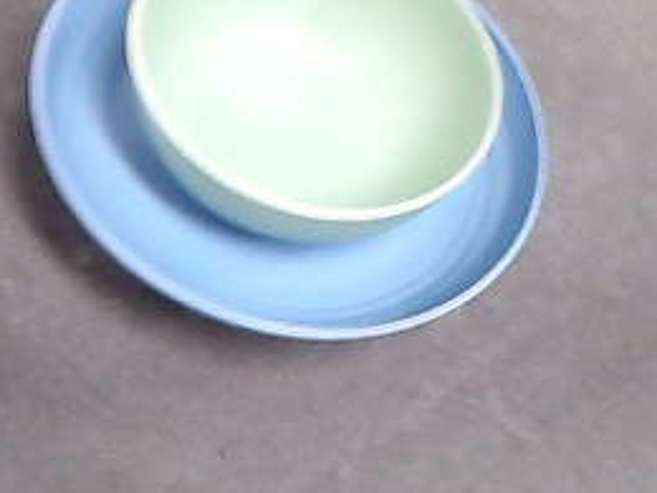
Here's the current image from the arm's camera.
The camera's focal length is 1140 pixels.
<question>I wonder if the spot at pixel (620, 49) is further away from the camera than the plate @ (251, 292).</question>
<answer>Yes</answer>
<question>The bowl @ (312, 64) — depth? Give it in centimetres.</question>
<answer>49.8 centimetres</answer>
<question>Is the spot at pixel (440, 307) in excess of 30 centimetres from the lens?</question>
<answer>Yes</answer>
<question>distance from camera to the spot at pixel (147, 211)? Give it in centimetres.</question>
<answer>44.1 centimetres</answer>
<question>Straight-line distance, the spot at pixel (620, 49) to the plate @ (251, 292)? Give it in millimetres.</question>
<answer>265 millimetres</answer>
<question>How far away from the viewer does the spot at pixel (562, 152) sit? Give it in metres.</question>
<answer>0.541 metres</answer>
